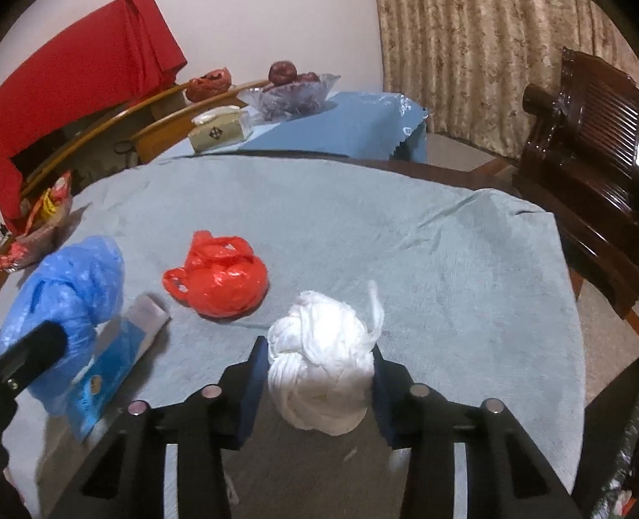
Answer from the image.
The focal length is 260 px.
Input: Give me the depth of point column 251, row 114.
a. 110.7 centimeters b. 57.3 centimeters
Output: b. 57.3 centimeters
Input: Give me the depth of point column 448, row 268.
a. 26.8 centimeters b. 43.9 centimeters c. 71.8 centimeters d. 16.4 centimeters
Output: d. 16.4 centimeters
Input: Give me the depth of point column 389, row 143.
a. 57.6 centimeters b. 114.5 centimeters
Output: a. 57.6 centimeters
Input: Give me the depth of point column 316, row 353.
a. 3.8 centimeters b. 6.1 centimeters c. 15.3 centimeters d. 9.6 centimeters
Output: d. 9.6 centimeters
